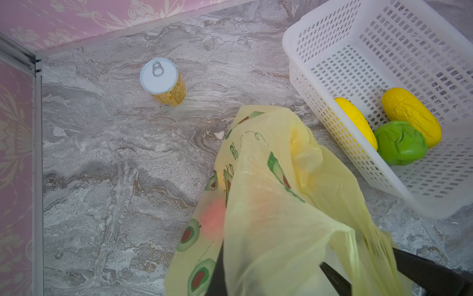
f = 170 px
- What's the gold can's width?
- 68 millimeters
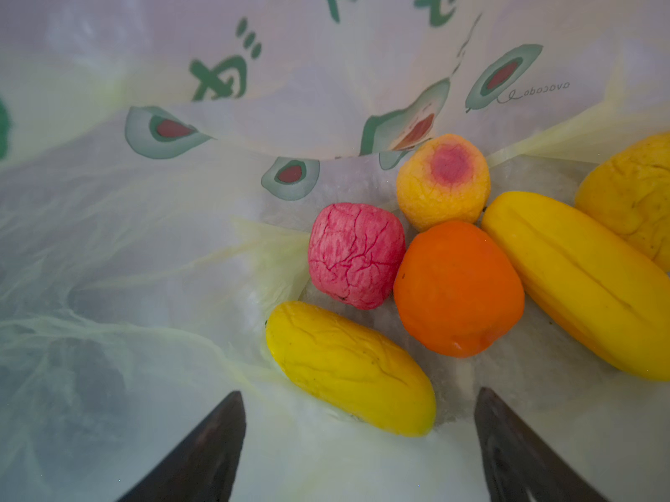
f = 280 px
- What's the fruit's width?
- 68 millimeters
